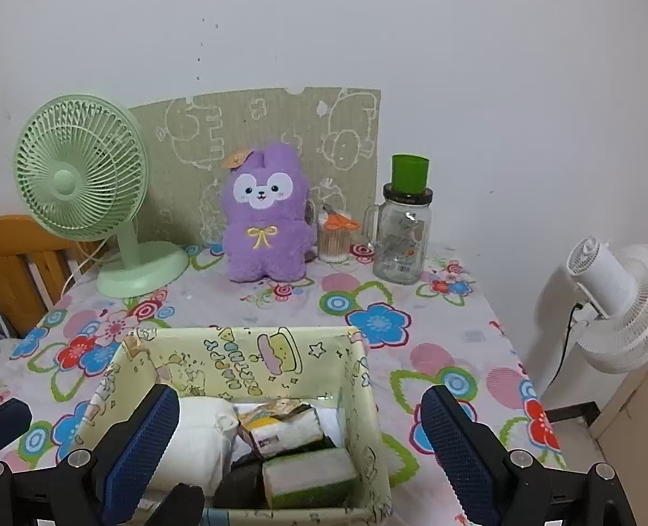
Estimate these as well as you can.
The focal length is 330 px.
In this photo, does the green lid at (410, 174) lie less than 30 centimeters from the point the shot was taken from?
no
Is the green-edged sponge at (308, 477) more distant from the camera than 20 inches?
no
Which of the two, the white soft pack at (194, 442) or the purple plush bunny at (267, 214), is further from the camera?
the purple plush bunny
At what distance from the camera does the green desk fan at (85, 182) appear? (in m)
about 0.330 meters
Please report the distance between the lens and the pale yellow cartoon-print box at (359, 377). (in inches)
about 8.4 inches
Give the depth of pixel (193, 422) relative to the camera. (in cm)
about 23.3 centimeters
